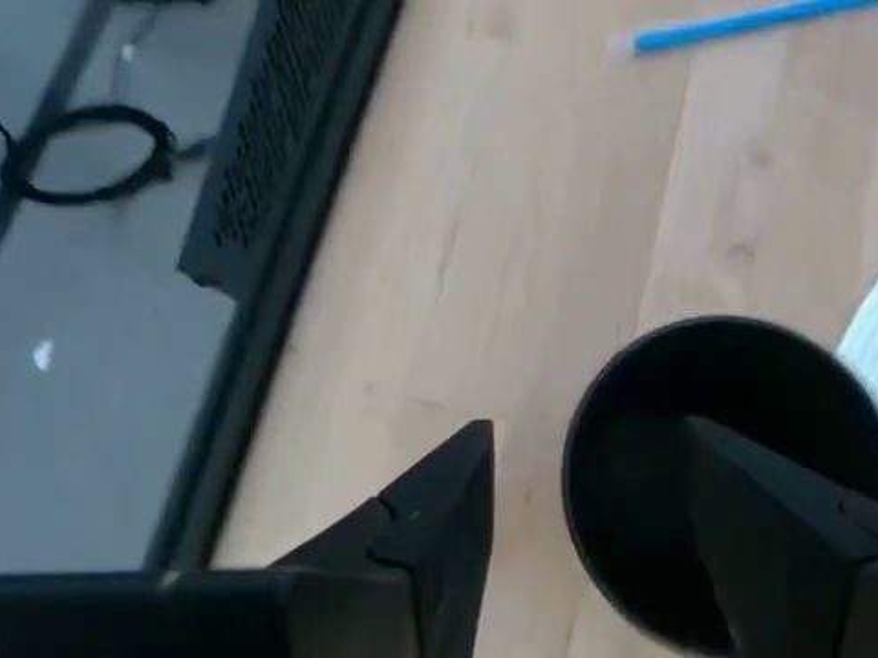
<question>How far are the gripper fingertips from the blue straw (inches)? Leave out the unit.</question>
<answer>10.2</answer>
